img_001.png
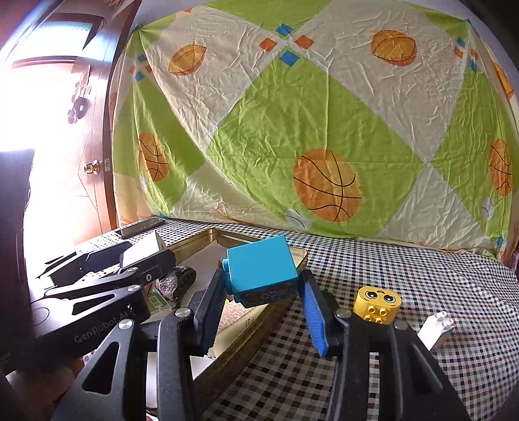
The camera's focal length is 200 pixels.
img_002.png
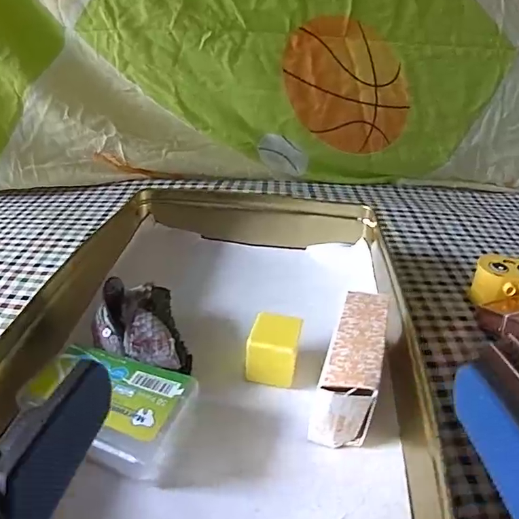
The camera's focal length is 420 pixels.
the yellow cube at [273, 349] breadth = 1.0 in.
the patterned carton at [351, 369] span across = 1.0 in.
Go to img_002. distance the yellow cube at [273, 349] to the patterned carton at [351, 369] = 1.9 in.
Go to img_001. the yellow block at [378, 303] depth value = 7.8 in.
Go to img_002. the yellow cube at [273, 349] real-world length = 1.5 in.
